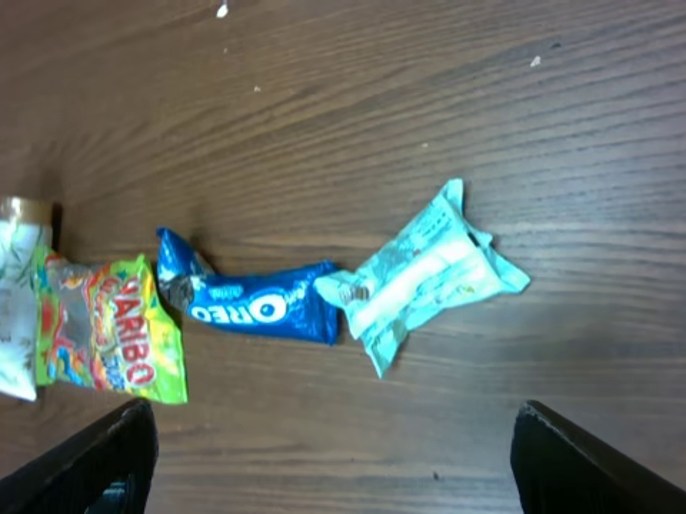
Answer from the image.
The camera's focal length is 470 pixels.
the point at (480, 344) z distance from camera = 12.2 in
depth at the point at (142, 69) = 17.5 in
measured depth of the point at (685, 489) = 10.4 in
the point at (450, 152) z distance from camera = 12.7 in
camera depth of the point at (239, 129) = 15.6 in
